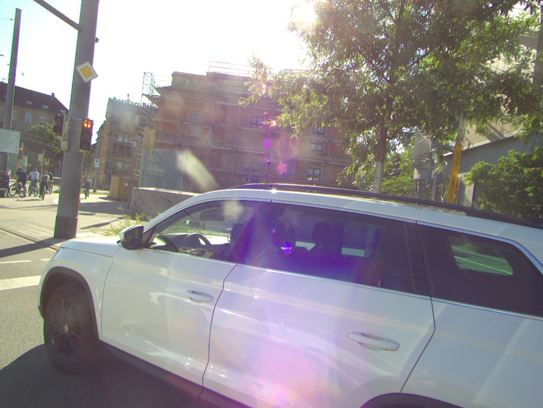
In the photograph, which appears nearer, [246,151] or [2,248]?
[2,248]

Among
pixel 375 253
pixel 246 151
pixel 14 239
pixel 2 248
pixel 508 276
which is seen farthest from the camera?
pixel 246 151

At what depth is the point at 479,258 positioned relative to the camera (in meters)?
1.54

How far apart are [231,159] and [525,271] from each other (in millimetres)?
31983

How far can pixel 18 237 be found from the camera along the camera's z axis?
342 inches

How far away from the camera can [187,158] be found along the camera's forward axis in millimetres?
24544

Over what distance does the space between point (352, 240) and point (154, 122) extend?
3530 cm

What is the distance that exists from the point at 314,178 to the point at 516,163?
2129 cm

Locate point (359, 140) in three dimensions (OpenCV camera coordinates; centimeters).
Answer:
(147, -102, 563)

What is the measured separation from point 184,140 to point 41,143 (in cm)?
5206

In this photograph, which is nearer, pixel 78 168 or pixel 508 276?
pixel 508 276

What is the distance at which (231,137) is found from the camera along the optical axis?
1289 inches

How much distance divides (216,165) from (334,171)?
11767mm

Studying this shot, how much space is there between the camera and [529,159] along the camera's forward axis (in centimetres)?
1951

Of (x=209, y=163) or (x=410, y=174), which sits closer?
(x=209, y=163)

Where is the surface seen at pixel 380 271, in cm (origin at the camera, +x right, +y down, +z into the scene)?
(98, 58, 299)

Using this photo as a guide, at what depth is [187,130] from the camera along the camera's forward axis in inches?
1325

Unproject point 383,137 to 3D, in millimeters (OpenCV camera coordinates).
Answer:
(1586, -897, 4770)

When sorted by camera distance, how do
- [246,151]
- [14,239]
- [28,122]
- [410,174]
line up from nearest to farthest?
1. [14,239]
2. [246,151]
3. [410,174]
4. [28,122]

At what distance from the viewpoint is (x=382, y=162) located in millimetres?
4732

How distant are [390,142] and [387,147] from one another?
58cm

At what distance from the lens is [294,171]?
3172 centimetres

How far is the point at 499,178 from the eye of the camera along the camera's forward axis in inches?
801
